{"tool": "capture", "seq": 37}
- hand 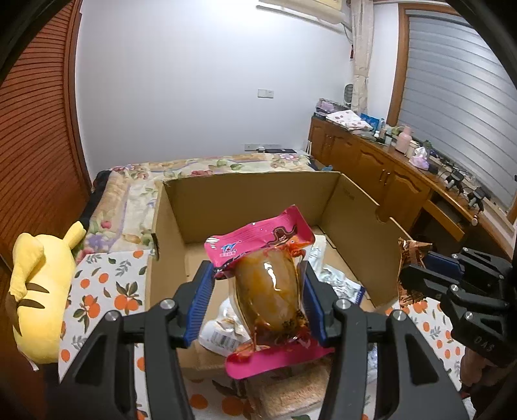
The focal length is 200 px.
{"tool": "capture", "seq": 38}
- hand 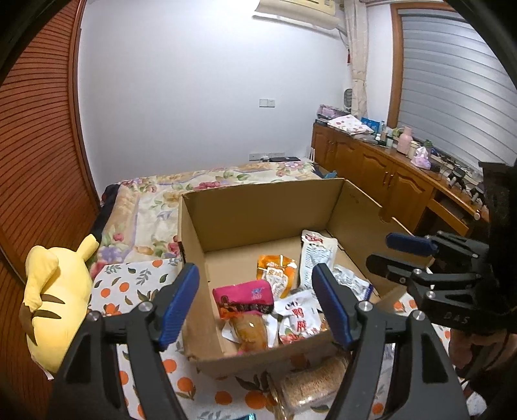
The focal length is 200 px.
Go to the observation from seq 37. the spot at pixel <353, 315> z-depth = 0.07 m
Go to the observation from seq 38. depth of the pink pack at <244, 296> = 0.23 m
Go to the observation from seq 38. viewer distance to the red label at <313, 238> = 0.38 m
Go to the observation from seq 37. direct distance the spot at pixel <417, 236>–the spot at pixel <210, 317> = 1.68 m
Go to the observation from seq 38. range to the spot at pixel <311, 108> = 1.99 m
